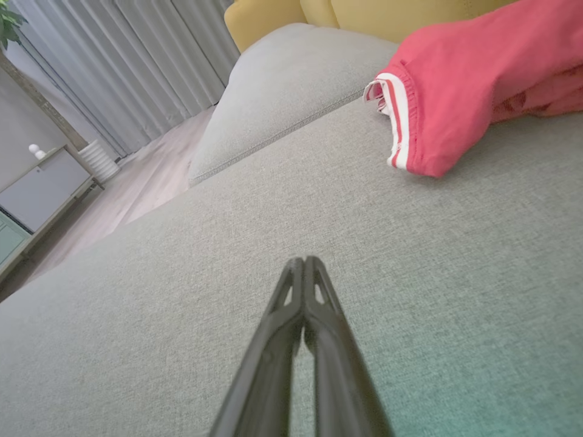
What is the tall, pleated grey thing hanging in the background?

It is a curtain.

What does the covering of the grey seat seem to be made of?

Woven fabric

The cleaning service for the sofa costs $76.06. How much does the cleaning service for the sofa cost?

The cleaning service costs $76.06.

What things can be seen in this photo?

There is a grey sofa with grey and yellow cushions, a red piece of clothing, a curtain, a potted plant, a low cabinet, a wooden-looking floor and a gripper.

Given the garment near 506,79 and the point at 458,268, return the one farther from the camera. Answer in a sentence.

The garment near 506,79 is the farther one.

